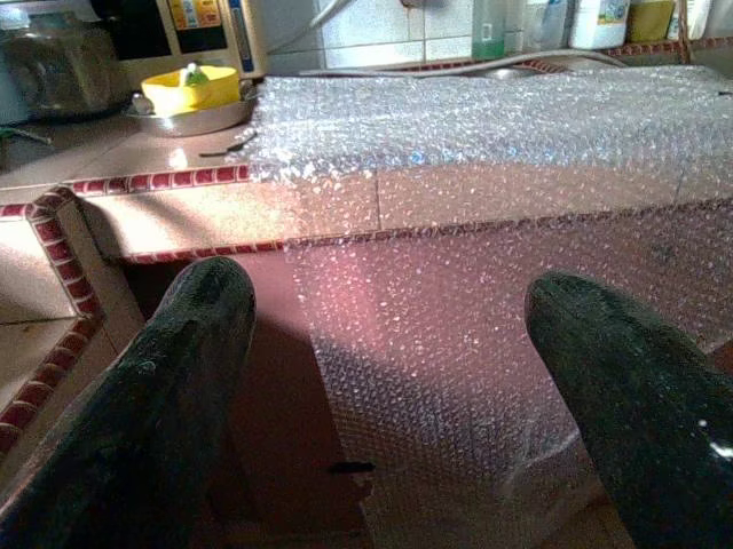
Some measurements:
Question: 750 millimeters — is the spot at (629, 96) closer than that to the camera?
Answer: yes

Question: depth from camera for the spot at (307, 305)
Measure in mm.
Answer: Around 447 millimeters.

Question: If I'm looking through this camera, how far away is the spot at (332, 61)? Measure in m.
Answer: Somewhere near 0.844 meters.

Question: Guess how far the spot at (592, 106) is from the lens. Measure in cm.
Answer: The depth is 40.6 centimeters.

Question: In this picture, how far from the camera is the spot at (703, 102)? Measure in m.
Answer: Its depth is about 0.399 meters.

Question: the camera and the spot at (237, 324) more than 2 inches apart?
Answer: yes

